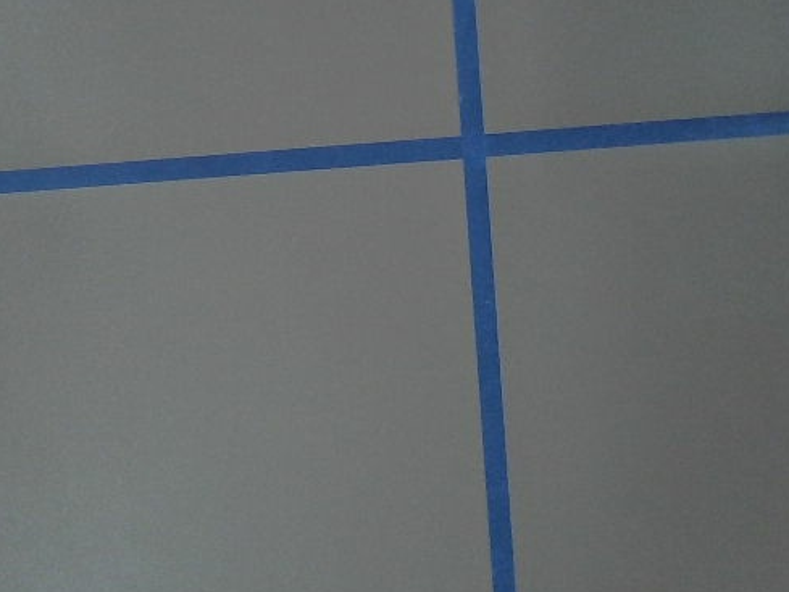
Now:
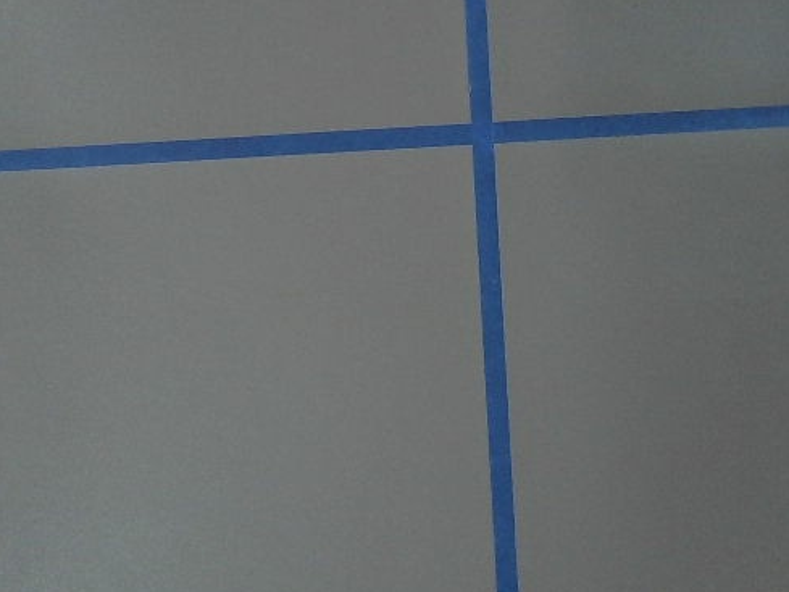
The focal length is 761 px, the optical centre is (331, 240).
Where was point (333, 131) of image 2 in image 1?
[316, 146]
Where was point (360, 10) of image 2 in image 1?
[343, 17]
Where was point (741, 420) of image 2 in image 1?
[743, 437]
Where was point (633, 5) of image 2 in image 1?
[631, 6]
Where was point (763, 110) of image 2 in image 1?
[769, 116]
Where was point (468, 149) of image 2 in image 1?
[459, 163]
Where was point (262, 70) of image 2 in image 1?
[240, 83]
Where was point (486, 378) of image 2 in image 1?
[480, 400]
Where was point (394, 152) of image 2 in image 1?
[381, 167]
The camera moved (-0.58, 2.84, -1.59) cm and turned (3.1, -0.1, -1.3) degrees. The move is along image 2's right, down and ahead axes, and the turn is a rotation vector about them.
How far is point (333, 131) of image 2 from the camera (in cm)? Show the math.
In image 1: (316, 146)
Lens distortion: small
Without the rotation = (316, 146) rotated by (-3.1, 0.1, 1.3) degrees = (319, 187)
Disparity in y = 187 - 131 = 56 px
Pixels from centre = 187 - 240 = -53 px
Depth = (focal length * move down - pixels from centre * move ahead) / disparity = (761 * 2.84 - (-53) * (-1.59)) / 56 = (2161.24 - 84.27) / 56 = 2076.97 / 56 = 37.1 cm
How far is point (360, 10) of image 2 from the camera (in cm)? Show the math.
In image 1: (343, 17)
Lens distortion: small
Without the rotation = (343, 17) rotated by (-3.1, 0.1, 1.3) degrees = (349, 61)
Disparity in y = 61 - 10 = 51 px
Pixels from centre = 61 - 240 = -179 px
Depth = (focal length * move down - pixels from centre * move ahead) / disparity = (761 * 2.84 - (-179) * (-1.59)) / 51 = (2161.24 - 284.61) / 51 = 1876.63 / 51 = 36.8 cm
